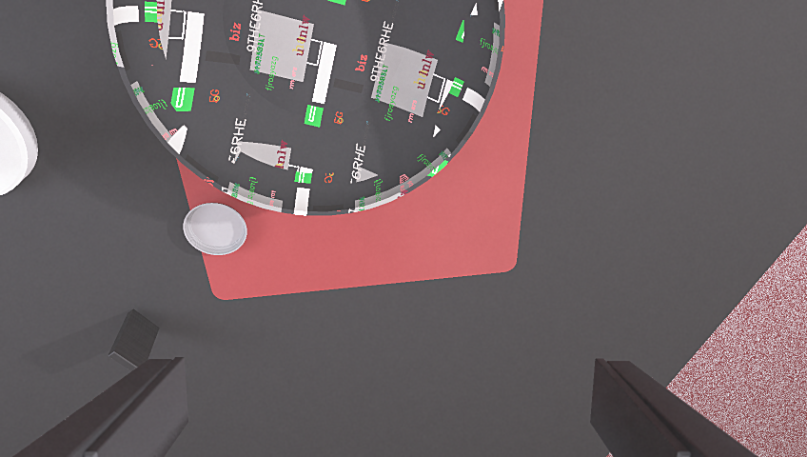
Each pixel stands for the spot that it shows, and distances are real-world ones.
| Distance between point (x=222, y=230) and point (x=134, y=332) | 0.127 metres |
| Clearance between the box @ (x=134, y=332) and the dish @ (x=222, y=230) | 0.098 metres |
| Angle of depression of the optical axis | 58 degrees |
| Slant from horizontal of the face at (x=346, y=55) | 0 degrees |
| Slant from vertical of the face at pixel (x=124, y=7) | 20 degrees |
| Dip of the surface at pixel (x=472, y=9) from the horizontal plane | 48 degrees |
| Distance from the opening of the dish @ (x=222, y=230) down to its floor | 0.007 metres |
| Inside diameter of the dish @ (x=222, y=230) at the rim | 0.050 metres |
